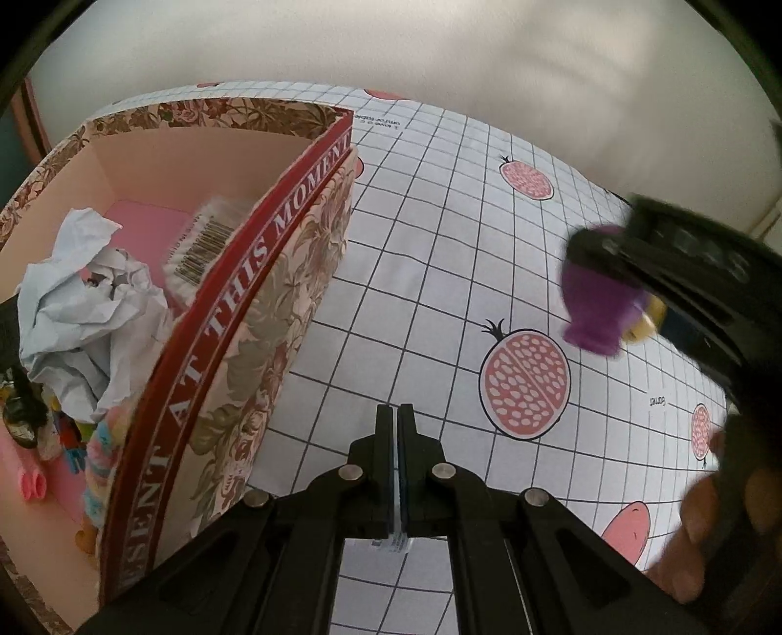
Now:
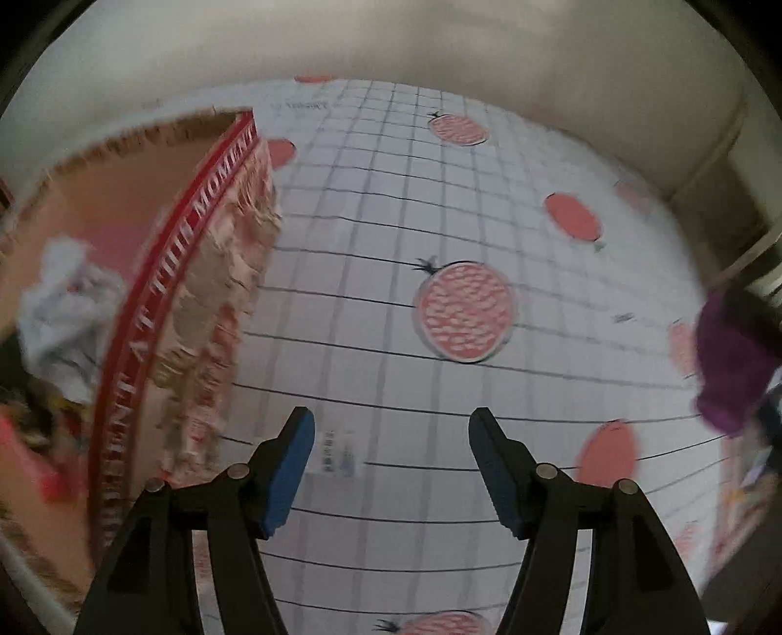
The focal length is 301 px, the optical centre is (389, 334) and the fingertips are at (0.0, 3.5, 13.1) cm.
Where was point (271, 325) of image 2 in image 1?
[324, 369]
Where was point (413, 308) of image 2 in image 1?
[477, 375]
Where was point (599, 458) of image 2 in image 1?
[618, 536]
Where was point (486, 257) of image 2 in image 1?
[549, 327]
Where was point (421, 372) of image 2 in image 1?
[476, 445]
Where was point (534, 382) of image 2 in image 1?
[576, 462]
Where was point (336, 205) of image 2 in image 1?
[406, 242]
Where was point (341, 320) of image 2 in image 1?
[402, 376]
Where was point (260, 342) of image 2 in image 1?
[309, 387]
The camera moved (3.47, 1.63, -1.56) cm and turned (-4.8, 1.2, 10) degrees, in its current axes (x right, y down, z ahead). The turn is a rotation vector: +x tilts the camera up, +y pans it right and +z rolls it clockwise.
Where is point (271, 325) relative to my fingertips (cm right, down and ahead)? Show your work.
In image 1: (324, 369)
Lens distortion: too large to triangulate
Estimated depth ≈ 17.0 cm
Right of the camera ≈ -7.0 cm
Down from the camera ≈ -0.5 cm
From the fingertips = (right, down, depth) − fingertips = (-7.0, -0.5, 17.0) − (0.0, 3.5, 13.1) = (-7.0, -4.0, 3.9) cm
Between the fingers? no
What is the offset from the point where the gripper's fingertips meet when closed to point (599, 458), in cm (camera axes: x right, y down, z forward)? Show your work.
In image 1: (618, 536)
Lens distortion: too large to triangulate
Estimated depth ≈ 16.1 cm
Right of the camera ≈ 14.8 cm
Down from the camera ≈ 8.7 cm
From the fingertips = (right, down, depth) − fingertips = (14.8, 8.7, 16.1) − (0.0, 3.5, 13.1) = (14.8, 5.2, 3.0) cm
Between the fingers? no
